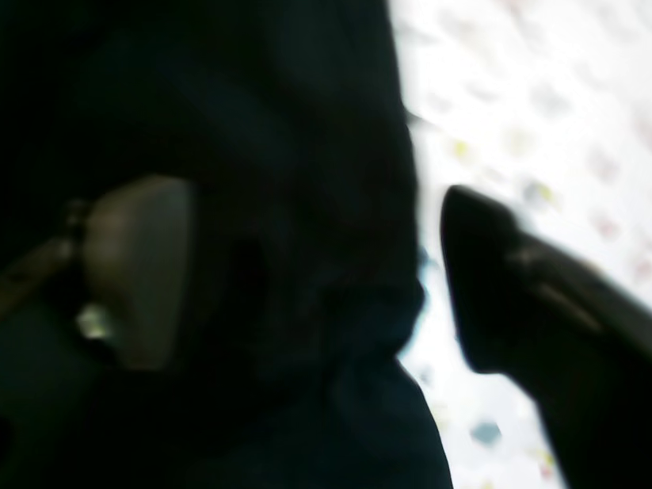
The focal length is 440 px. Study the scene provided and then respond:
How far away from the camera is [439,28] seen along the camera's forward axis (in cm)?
19.1

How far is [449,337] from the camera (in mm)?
189

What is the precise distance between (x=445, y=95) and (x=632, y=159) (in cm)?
8.8

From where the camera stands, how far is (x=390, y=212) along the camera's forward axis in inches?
6.06

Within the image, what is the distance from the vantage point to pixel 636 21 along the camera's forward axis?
0.193 m

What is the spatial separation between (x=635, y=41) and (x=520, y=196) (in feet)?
0.269

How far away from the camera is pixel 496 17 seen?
191 millimetres

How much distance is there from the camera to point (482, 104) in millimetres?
194

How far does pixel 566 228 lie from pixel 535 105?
0.056 meters

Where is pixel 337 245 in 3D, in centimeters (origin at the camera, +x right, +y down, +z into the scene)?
(0.4, 0.0, 15.1)

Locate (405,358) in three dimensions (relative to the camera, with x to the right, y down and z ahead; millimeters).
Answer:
(32, 47, 179)

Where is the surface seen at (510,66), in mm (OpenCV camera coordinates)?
(80, -77, 193)

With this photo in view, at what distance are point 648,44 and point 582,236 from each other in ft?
0.285

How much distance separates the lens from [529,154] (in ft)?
0.645

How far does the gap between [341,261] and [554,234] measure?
0.109m

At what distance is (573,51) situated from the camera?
19.3 centimetres

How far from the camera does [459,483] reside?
20.9cm

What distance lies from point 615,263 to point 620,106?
6.9 cm
